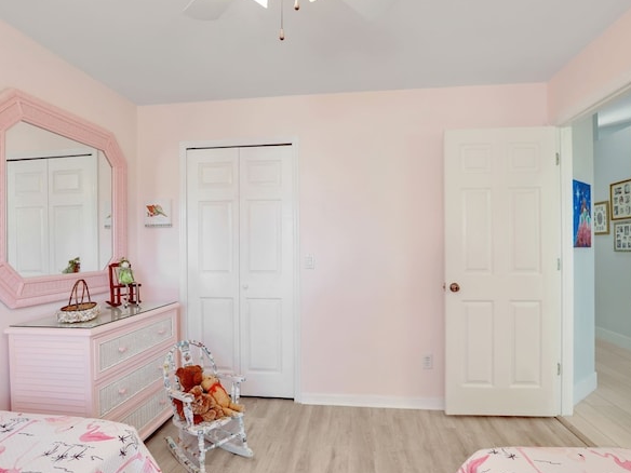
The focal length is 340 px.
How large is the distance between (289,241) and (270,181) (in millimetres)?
520

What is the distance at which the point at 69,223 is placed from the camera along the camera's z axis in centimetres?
225

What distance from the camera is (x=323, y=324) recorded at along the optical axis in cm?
276

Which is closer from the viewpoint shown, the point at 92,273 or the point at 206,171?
the point at 92,273

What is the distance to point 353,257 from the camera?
9.00 feet

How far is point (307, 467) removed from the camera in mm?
1914

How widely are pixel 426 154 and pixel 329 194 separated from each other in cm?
82

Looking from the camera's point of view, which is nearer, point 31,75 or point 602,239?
point 31,75

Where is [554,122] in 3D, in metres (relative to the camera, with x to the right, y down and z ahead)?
(1.76, -0.84, 2.56)

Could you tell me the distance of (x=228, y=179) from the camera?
2.88m

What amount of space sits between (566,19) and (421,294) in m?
1.89

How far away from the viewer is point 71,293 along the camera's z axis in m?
2.13

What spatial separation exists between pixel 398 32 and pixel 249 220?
1.70m

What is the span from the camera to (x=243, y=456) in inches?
78.6

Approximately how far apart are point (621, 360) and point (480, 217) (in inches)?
108

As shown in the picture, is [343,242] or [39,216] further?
[343,242]

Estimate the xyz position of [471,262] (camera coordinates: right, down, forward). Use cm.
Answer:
(116, 20, 254)

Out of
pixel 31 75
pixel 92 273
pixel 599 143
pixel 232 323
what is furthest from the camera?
pixel 599 143

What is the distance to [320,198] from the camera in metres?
2.78

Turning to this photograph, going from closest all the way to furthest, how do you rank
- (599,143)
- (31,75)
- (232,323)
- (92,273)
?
(31,75), (92,273), (232,323), (599,143)

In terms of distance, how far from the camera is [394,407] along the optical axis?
2.66m

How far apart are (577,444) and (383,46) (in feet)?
9.17

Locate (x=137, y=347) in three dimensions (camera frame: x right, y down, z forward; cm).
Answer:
(-115, 72, 217)
